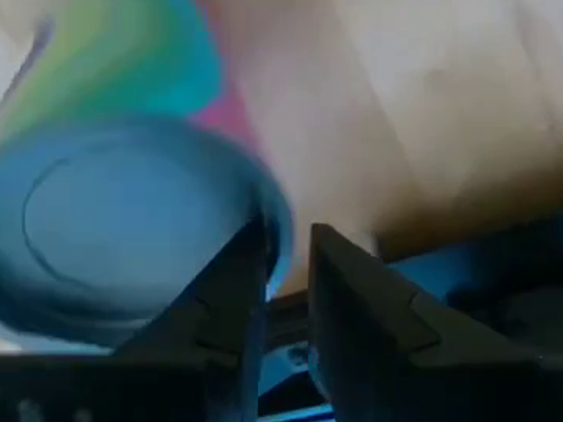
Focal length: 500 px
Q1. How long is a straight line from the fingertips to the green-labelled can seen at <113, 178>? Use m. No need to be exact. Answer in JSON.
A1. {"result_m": 0.04}

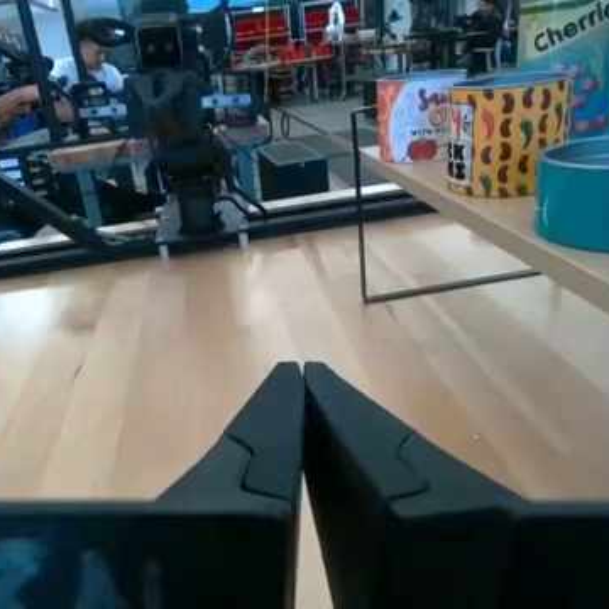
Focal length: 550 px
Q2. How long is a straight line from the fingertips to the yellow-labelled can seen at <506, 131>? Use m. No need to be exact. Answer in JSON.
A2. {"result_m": 0.24}

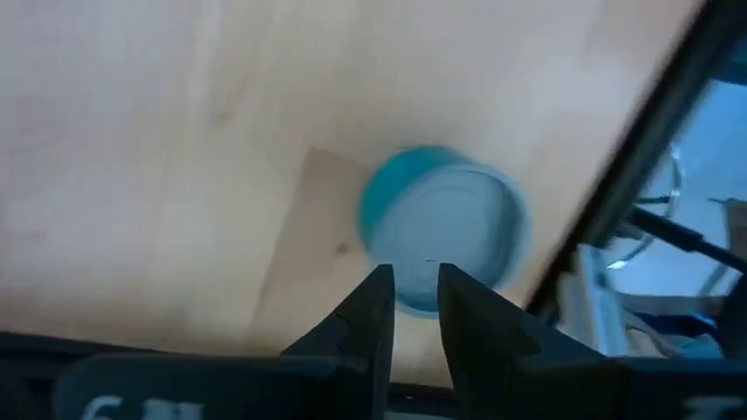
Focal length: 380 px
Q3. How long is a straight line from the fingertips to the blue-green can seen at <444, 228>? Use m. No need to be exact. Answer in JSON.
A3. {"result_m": 0.04}

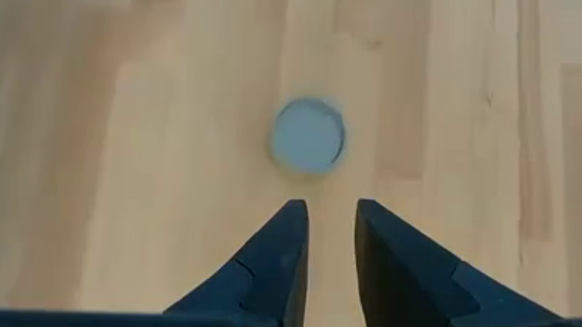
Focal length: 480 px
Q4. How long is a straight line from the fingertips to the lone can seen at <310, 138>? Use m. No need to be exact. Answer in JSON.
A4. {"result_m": 0.29}

